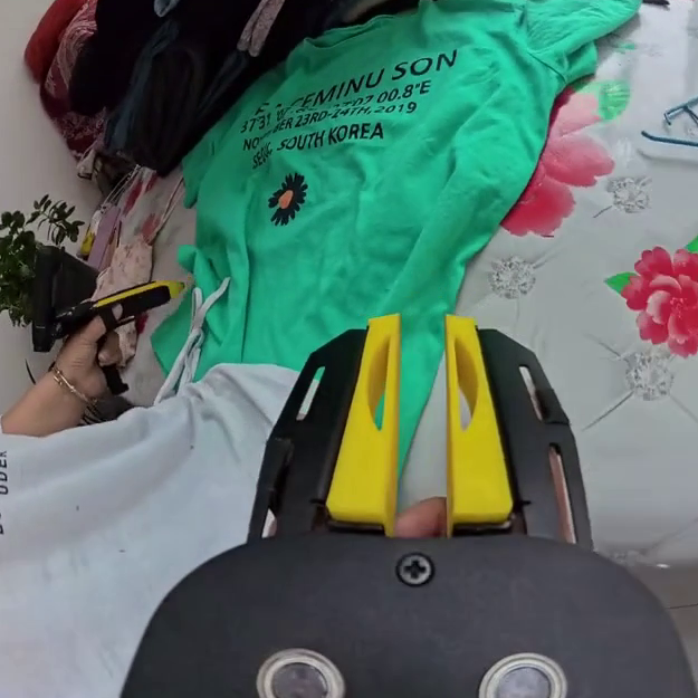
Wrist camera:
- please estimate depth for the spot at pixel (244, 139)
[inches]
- 16.3 in
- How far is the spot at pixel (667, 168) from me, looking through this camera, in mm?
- 125 mm
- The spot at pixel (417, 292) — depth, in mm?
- 220 mm
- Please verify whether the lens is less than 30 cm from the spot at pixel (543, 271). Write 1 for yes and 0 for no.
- 1
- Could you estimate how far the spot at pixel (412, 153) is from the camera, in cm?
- 24.7 cm
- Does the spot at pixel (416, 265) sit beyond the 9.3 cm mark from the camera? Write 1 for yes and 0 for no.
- 1
